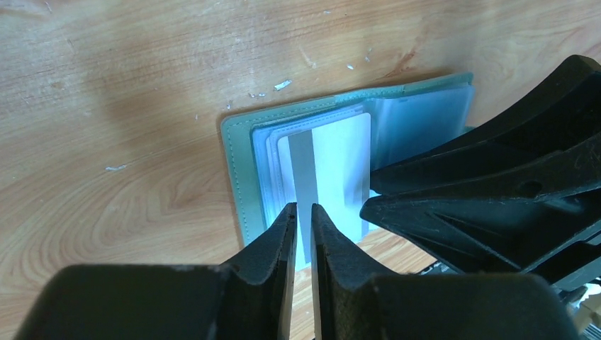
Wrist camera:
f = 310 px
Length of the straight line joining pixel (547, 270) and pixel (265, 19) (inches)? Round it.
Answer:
About 7 inches
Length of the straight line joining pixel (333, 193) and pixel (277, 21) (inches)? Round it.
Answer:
About 4 inches
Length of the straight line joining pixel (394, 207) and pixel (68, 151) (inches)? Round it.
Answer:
About 6 inches
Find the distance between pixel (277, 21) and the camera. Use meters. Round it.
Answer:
About 0.13 meters
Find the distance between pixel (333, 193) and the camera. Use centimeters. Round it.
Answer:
About 17 centimeters
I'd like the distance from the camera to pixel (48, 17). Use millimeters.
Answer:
About 95 millimeters
